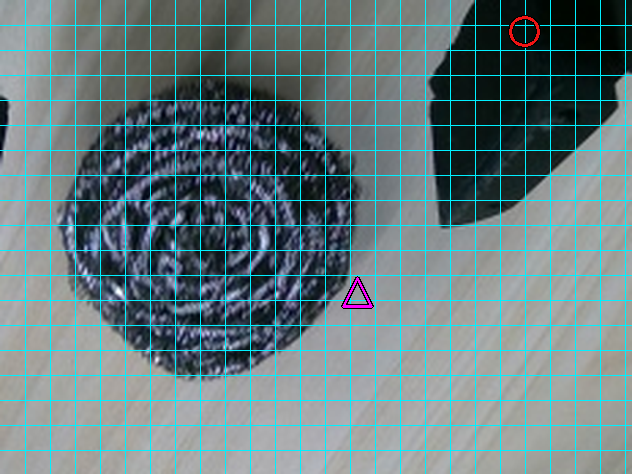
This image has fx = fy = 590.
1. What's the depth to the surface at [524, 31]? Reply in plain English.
I'd estimate 7.0 centimetres.
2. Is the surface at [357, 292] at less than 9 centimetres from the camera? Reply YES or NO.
NO
